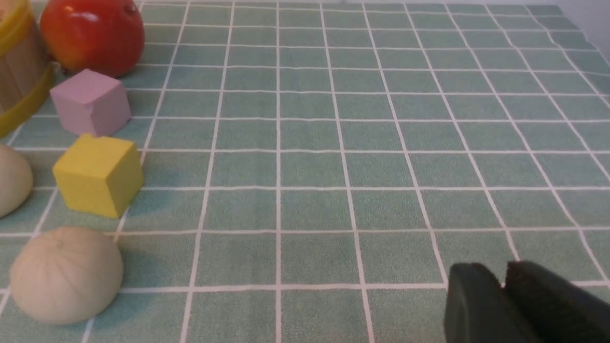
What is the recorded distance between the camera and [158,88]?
40.0cm

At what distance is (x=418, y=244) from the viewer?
28.6cm

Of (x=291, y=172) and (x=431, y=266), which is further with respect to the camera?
(x=291, y=172)

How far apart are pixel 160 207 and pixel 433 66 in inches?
10.82

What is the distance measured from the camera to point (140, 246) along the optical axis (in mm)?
279

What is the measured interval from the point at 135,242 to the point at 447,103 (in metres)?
0.27

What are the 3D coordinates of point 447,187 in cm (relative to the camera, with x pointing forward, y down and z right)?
(32.2, 1.1, 9.8)

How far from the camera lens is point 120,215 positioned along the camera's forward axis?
29.2cm

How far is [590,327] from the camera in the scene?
0.08 metres

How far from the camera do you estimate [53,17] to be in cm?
35.1

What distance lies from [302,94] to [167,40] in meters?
0.16

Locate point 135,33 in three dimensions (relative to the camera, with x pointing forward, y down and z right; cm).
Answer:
(37.9, -10.9, -13.4)

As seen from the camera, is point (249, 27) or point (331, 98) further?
point (249, 27)

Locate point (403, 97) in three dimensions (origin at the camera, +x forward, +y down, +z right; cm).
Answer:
(39.8, -6.2, 8.3)

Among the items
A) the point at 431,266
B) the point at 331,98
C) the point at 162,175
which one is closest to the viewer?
the point at 431,266

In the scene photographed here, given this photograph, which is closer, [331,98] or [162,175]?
[162,175]

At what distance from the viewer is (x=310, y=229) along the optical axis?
0.964 ft

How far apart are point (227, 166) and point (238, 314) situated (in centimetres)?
11.7

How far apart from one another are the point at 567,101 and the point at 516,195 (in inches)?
5.25

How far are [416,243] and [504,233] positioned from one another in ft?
0.19

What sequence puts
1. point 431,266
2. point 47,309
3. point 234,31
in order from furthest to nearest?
point 234,31 → point 431,266 → point 47,309

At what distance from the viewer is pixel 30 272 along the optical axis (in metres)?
0.22

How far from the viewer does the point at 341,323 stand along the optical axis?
24.8 centimetres
